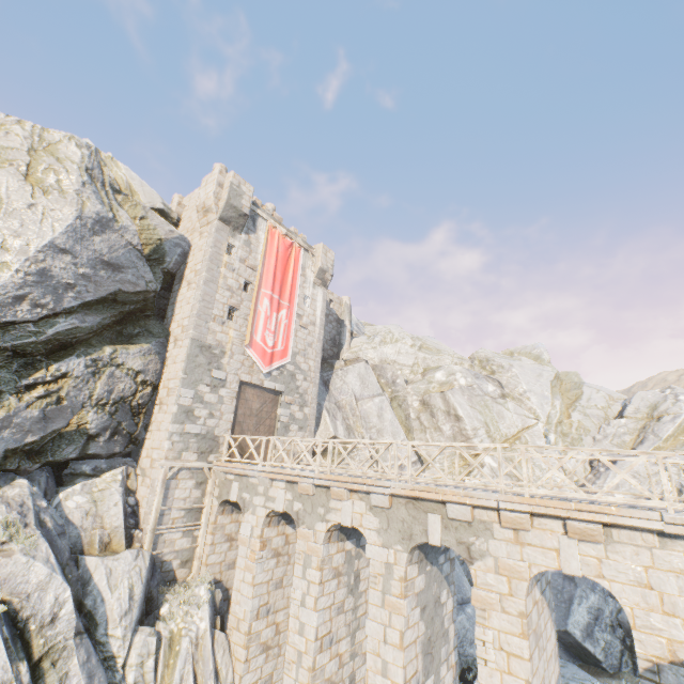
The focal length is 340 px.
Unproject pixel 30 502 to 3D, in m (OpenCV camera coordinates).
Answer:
(-9.47, 4.89, 10.39)

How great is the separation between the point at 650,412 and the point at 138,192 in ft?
118

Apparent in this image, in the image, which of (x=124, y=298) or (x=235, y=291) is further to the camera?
(x=235, y=291)

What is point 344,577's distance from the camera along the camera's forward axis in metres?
12.0

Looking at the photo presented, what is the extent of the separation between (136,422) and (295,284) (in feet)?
37.9

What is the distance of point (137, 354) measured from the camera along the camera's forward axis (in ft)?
48.8

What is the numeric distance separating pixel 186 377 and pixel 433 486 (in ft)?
37.0

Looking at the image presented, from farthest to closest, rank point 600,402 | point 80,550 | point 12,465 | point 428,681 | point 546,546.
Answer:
point 600,402
point 80,550
point 12,465
point 428,681
point 546,546

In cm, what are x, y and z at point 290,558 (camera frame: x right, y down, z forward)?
(-211, 882, 1394)

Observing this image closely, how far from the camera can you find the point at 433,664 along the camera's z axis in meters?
10.1

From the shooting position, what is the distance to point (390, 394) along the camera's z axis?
1108 inches

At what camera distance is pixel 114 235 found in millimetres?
14141

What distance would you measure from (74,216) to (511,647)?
18380 mm

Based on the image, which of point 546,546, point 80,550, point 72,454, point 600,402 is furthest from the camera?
point 600,402

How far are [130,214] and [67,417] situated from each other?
1003 cm

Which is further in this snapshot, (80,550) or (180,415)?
(180,415)

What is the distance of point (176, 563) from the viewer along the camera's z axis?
45.2 ft

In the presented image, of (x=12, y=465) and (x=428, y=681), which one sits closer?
(x=428, y=681)

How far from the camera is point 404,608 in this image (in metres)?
9.17

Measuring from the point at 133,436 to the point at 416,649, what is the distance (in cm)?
1292

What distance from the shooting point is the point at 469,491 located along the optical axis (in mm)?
8867

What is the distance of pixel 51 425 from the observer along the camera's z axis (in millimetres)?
11531

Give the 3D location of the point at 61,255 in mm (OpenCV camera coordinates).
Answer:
(-9792, -3003, 11938)
